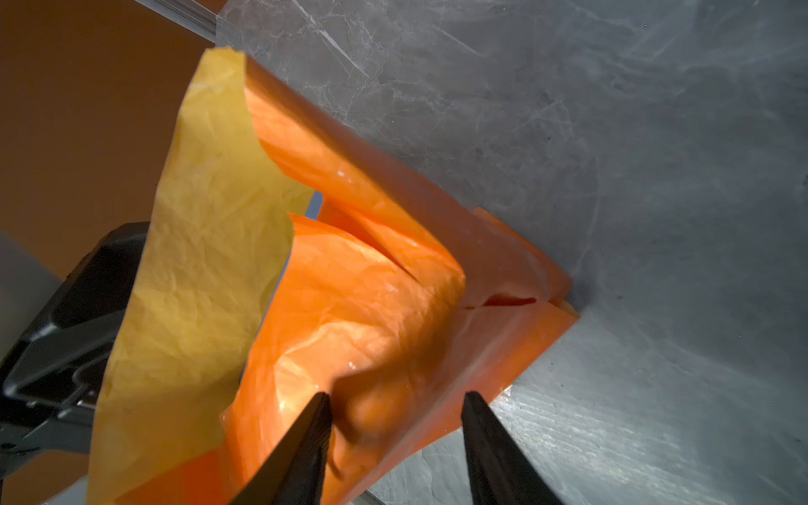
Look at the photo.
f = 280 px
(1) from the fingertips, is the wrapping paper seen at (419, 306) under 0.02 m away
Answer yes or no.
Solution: no
